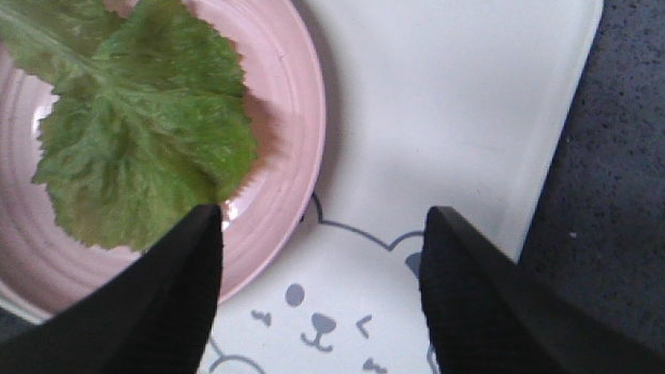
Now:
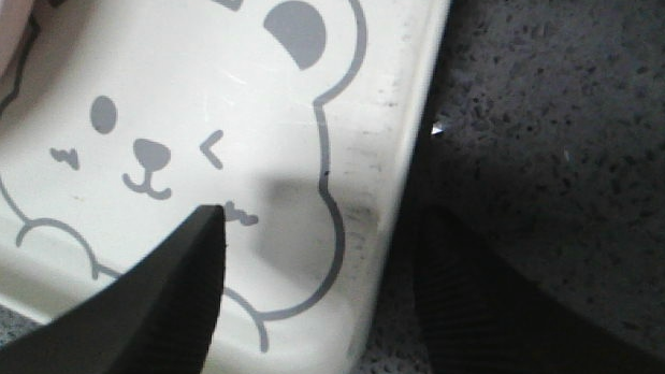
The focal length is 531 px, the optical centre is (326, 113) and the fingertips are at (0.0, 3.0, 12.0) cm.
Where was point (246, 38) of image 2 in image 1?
[393, 267]
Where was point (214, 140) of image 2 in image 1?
[366, 320]
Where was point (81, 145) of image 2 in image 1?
[275, 311]
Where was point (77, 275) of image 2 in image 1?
out of view
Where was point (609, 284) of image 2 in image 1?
out of view
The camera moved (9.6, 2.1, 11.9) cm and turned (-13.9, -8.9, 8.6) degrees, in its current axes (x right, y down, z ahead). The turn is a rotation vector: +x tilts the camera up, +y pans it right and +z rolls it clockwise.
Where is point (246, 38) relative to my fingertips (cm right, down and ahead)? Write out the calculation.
Match in image 1: (393, 267)
Lens distortion: small
Without the rotation = (393, 267) rotated by (13.9, 8.9, -8.6) degrees = (488, 119)
Shift in x = 488 - 246 = 242 px
Pixels from centre = 488 - 326 = 162 px
Depth = (focal length * move right - pixels from centre * move ahead) / shift = (531 * 9.6 - 162 * 11.9) / 242 = (5097.6 - 1927.8) / 242 = 3169.8 / 242 = 13.1 cm
Right of the camera = (x - centre x) * depth / focal length = (246 - 326) * 13.1 / 531 = -2.0 cm
Down from the camera = (y - centre y) * depth / focal length = (38 - 113) * 13.1 / 531 = -1.9 cm
Offset = (right, down, depth) - fingertips = (-2.0, -1.9, 13.1) - (0.0, 3.0, 12.0) = (-2.0, -4.9, 1.1) cm
Between the fingers? no
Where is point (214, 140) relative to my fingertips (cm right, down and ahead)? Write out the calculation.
Match in image 1: (366, 320)
Lens distortion: small
Without the rotation = (366, 320) rotated by (13.9, 8.9, -8.6) degrees = (466, 172)
Shift in x = 466 - 214 = 252 px
Pixels from centre = 466 - 326 = 140 px
Depth = (focal length * move right - pixels from centre * move ahead) / shift = (531 * 9.6 - 140 * 11.9) / 252 = (5097.6 - 1666) / 252 = 3431.6 / 252 = 13.6 cm
Right of the camera = (x - centre x) * depth / focal length = (214 - 326) * 13.6 / 531 = -2.9 cm
Down from the camera = (y - centre y) * depth / focal length = (140 - 113) * 13.6 / 531 = 0.7 cm
Offset = (right, down, depth) - fingertips = (-2.9, 0.7, 13.6) - (0.0, 3.0, 12.0) = (-2.9, -2.3, 1.6) cm
Between the fingers? no
